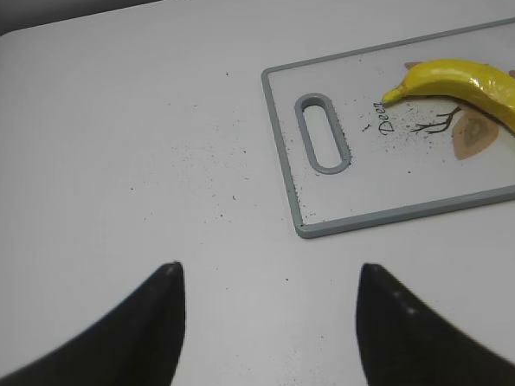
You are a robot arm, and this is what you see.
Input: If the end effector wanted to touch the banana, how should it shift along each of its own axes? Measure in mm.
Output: 214 mm right, 9 mm up, 288 mm forward
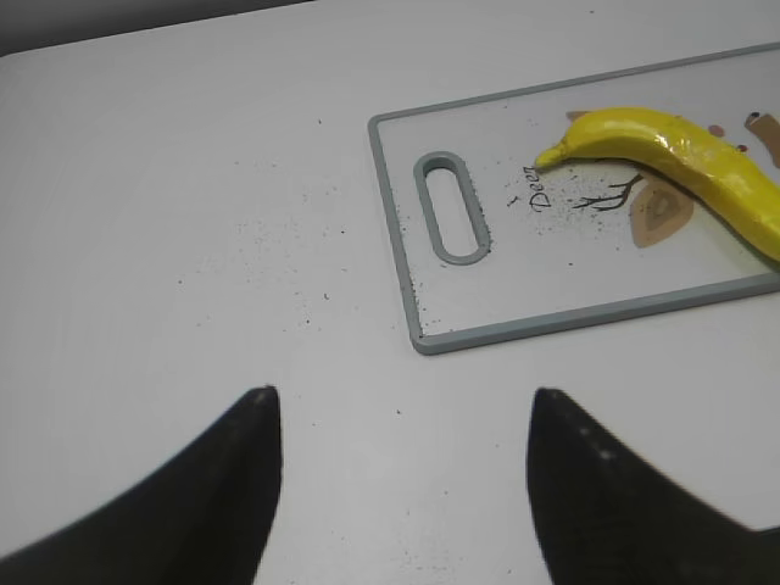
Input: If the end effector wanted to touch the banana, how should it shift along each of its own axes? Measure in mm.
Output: 178 mm right, 14 mm up, 314 mm forward
